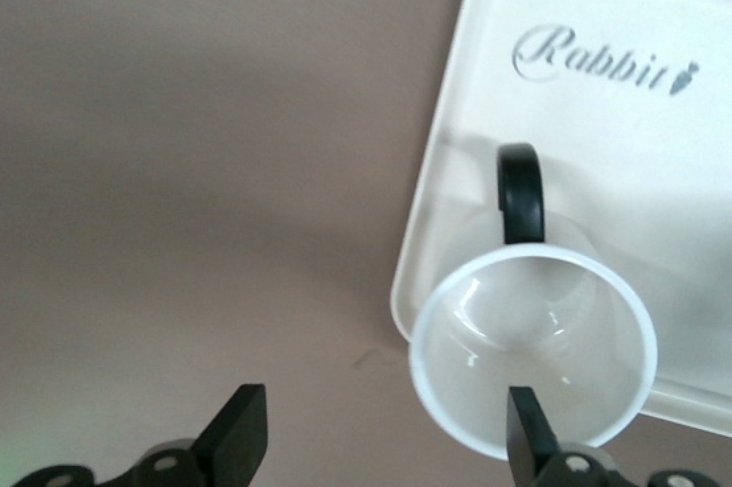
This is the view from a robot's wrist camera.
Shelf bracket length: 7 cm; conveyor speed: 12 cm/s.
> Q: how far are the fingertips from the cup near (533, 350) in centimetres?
13.7 centimetres
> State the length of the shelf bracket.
The shelf bracket is 7 cm long.
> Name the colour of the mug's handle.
Black
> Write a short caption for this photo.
Gripper reaching for a white mug
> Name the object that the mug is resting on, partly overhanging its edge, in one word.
Tray
